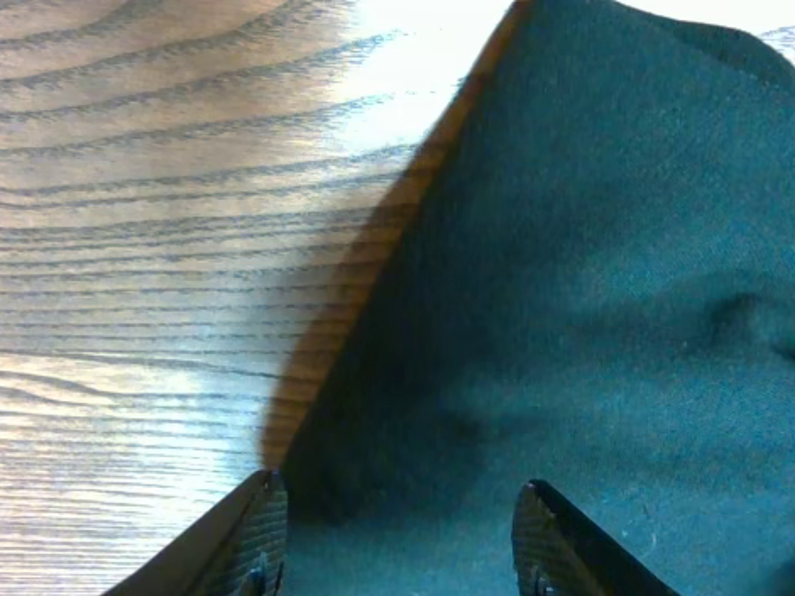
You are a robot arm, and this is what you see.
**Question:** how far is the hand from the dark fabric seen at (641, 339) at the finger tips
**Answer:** approx. 0.098m

